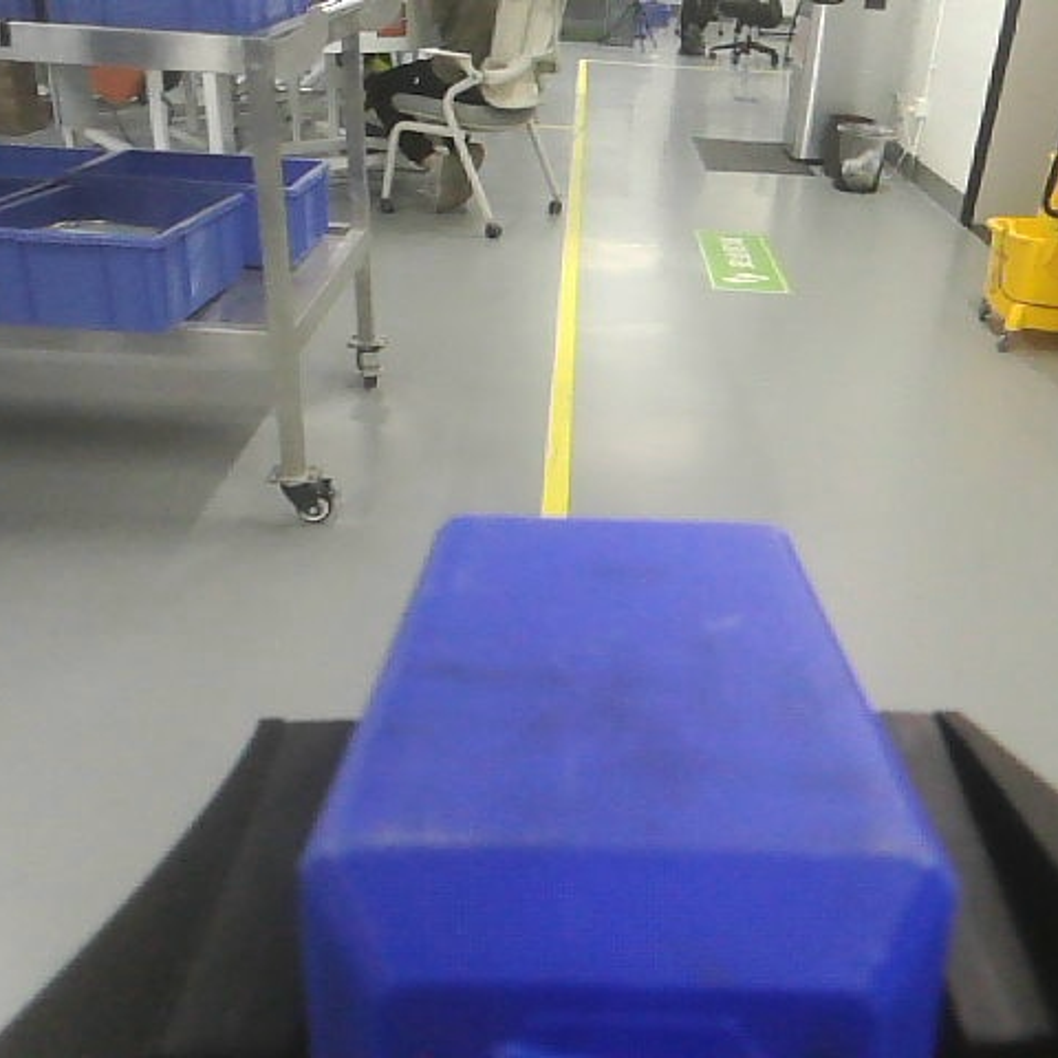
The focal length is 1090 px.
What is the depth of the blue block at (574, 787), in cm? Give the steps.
Actual size: about 4.1 cm
Edges: (333, 787), (909, 787)
Size in the image = 909 - 333 = 576 px
Depth = focal length * actual size / size in the image = 1090 * 4.1 / 576 = 7.8 cm
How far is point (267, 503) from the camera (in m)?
2.174
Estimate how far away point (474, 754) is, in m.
0.082
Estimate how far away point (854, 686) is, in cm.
9.2
